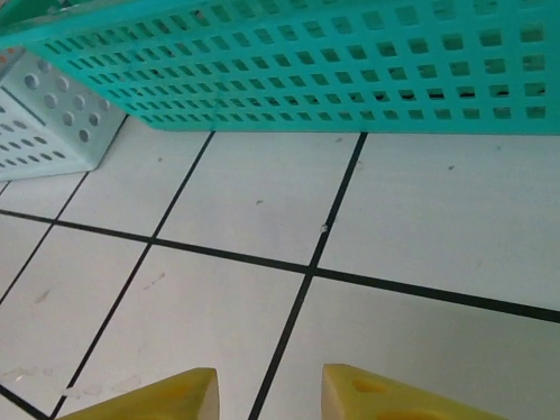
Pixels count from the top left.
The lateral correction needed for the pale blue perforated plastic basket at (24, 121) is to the left.
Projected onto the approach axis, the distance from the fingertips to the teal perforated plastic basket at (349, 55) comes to 10 centimeters.
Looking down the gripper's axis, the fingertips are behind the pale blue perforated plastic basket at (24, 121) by 20 centimeters.
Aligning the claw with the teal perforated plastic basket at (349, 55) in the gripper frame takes 3 centimeters right and 6 centimeters up.
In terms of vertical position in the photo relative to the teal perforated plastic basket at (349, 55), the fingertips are further down.
